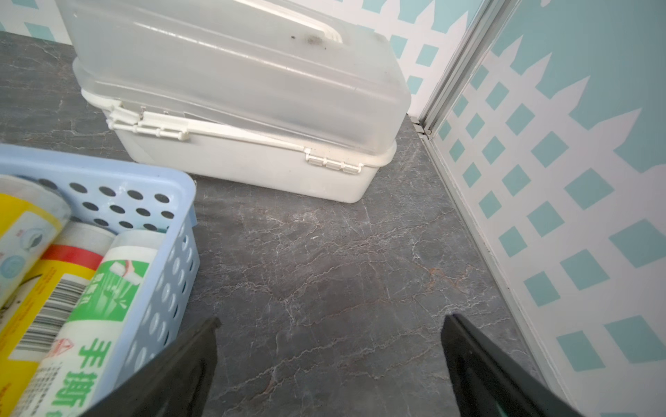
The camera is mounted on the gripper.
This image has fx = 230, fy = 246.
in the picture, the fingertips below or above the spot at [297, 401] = Above
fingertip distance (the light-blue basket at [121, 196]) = 149 millimeters
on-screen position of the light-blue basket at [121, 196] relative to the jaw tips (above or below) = Above
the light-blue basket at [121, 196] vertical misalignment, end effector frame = Up by 26 millimeters
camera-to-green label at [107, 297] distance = 125 millimeters
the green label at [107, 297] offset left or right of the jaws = Left by 119 millimeters
